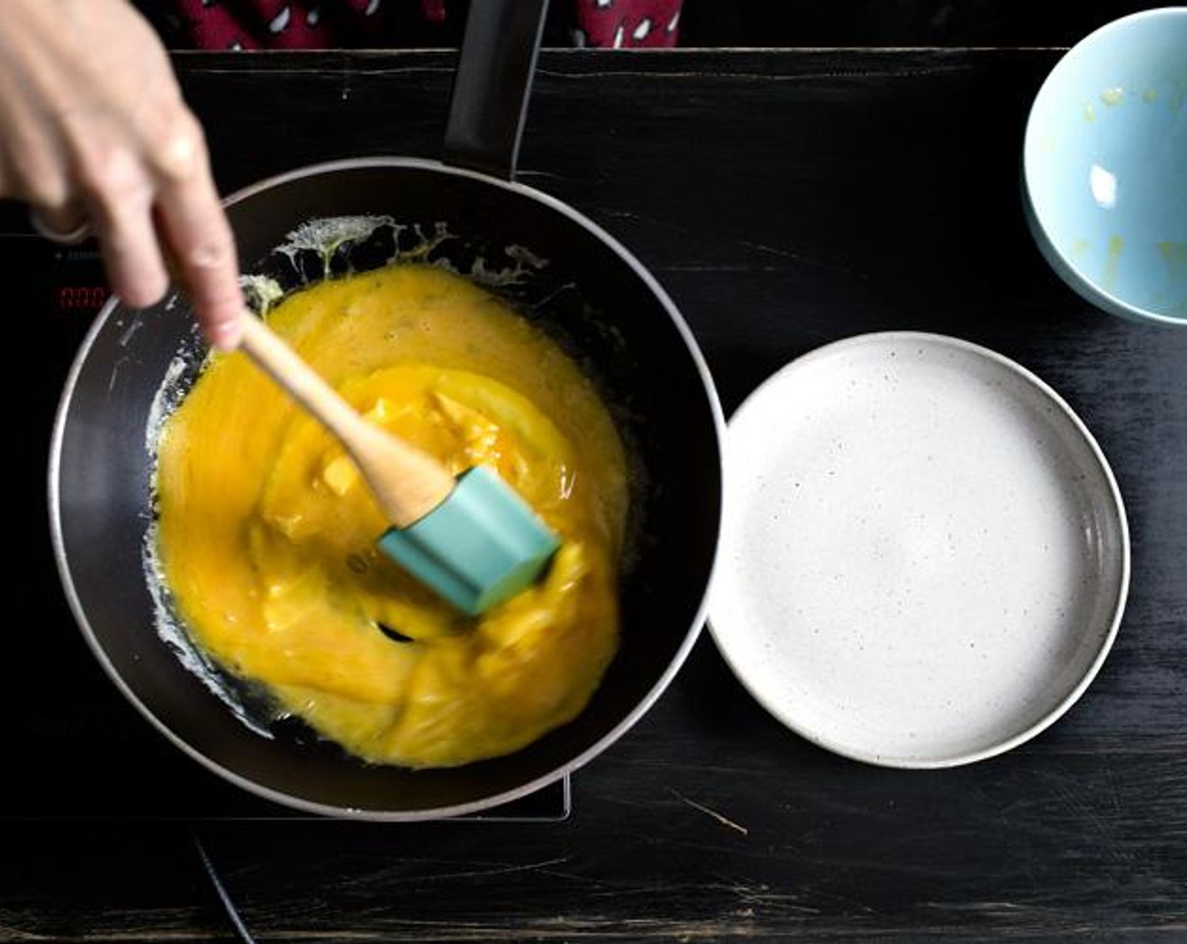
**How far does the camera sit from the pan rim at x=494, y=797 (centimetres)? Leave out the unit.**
78.6

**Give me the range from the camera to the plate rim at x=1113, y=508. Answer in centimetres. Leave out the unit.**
88.0

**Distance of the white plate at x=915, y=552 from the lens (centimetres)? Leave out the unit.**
88.8

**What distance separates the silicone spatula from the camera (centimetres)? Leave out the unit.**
80.8

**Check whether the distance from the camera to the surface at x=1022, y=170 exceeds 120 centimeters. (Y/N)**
N

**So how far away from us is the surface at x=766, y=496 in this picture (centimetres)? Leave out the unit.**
88.9

